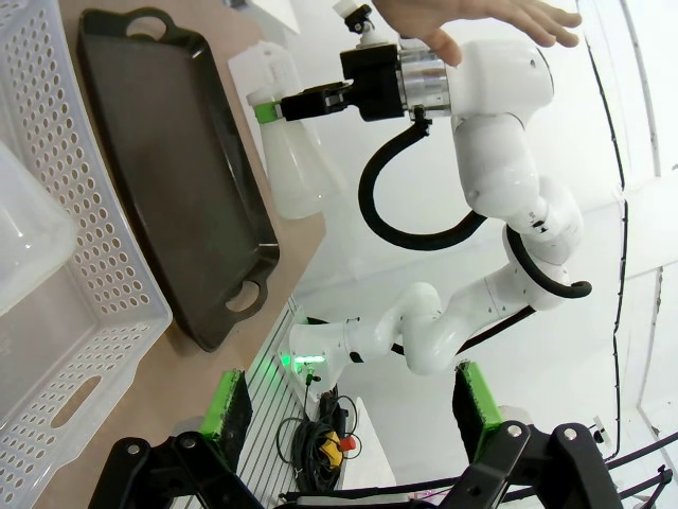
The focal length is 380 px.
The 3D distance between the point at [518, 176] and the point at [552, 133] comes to 1.325 m.
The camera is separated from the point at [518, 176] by 0.388 m.
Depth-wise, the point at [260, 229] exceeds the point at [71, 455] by 0.462 m.
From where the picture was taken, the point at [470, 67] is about 0.359 m away.
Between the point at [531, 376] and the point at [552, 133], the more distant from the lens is the point at [531, 376].
